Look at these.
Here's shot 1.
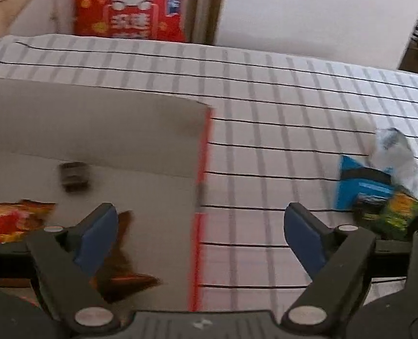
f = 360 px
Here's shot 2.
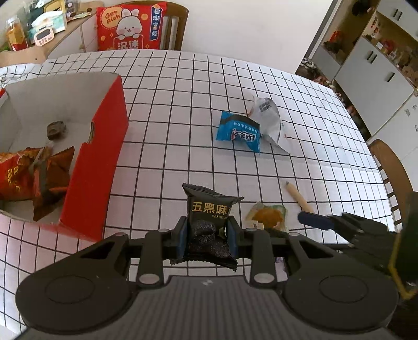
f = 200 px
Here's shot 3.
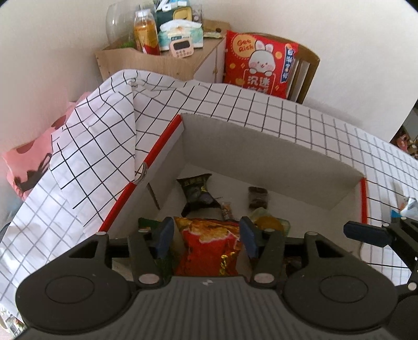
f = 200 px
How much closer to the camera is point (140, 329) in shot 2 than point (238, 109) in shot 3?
39 cm
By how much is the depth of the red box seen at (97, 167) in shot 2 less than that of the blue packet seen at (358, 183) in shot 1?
19 cm
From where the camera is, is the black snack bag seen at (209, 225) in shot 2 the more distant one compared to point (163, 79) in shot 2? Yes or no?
no
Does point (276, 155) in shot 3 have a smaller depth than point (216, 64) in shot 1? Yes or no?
yes
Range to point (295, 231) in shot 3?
27 cm
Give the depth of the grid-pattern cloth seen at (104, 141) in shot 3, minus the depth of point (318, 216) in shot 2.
13 cm
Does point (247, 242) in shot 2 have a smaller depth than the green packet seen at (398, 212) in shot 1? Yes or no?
yes
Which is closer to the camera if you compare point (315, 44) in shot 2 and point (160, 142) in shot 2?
point (160, 142) in shot 2
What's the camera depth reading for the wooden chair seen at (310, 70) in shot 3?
77 cm
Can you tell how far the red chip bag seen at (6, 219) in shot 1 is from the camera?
27 cm
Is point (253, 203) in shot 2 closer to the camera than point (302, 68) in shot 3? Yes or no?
yes
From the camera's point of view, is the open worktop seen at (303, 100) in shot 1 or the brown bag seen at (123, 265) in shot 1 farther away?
the open worktop
